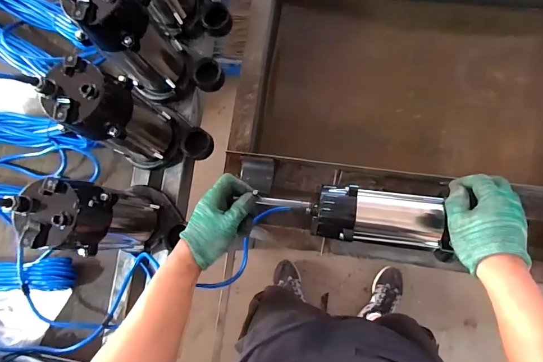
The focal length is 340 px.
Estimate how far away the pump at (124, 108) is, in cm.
52.9
